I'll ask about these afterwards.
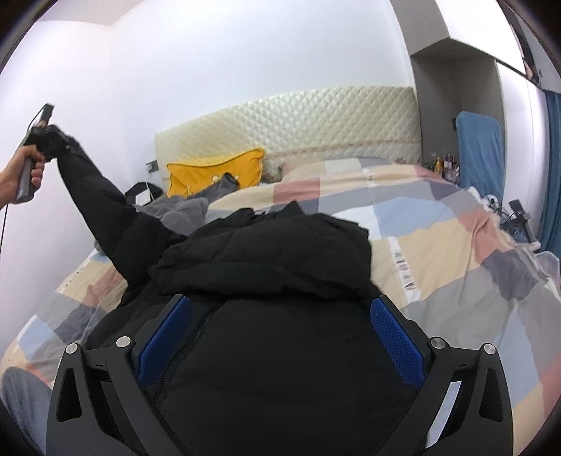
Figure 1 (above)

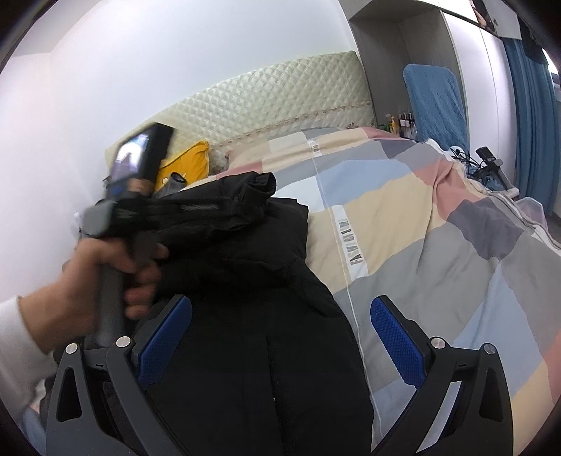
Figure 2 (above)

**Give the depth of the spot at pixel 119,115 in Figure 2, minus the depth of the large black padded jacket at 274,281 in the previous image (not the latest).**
698 millimetres

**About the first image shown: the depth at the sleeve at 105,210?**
about 320 millimetres

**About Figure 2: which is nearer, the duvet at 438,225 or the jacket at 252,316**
the jacket

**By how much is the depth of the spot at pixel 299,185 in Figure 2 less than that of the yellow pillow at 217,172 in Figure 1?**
573 millimetres

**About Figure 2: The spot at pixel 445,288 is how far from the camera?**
about 210 millimetres

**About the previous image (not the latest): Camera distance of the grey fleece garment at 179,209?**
about 755 millimetres

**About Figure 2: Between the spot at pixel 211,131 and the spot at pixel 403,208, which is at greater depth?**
the spot at pixel 211,131

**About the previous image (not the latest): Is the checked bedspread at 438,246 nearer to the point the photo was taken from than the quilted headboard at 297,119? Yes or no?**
yes

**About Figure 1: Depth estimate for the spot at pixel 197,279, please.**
about 356 millimetres

